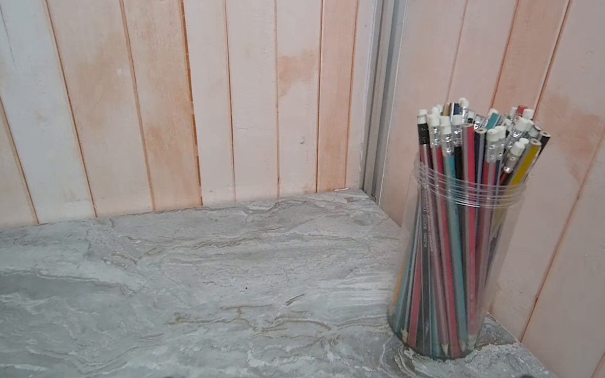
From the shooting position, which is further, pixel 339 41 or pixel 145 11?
pixel 339 41

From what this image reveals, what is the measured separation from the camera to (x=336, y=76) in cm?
54.0

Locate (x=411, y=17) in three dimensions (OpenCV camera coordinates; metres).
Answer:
(0.158, -0.230, 0.477)

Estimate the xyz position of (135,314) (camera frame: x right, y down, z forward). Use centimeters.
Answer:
(-14.7, 10.6, 32.2)

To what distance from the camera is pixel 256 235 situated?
0.438 m

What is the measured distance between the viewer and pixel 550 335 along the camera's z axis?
0.312m

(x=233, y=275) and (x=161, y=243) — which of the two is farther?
(x=161, y=243)

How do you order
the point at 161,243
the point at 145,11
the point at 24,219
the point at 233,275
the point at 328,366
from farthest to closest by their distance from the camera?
the point at 24,219
the point at 145,11
the point at 161,243
the point at 233,275
the point at 328,366

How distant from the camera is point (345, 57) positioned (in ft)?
1.752

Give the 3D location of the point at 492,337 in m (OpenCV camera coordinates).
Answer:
(0.176, 0.129, 0.290)

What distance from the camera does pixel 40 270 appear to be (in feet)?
1.234

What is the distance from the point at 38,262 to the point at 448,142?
0.418 meters

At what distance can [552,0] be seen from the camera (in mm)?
290

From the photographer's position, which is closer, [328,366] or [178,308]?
[328,366]

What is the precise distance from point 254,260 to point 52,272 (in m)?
0.196

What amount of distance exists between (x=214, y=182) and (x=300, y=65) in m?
0.212

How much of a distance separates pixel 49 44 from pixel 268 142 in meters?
0.276

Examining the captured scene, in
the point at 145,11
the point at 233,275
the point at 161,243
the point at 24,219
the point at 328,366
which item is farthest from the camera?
the point at 24,219

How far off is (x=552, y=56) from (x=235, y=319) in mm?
372

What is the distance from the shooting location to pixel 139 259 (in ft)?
1.295

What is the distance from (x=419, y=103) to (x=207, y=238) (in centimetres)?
33.7

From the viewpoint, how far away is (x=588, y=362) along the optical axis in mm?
277

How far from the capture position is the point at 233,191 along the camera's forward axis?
55.8cm
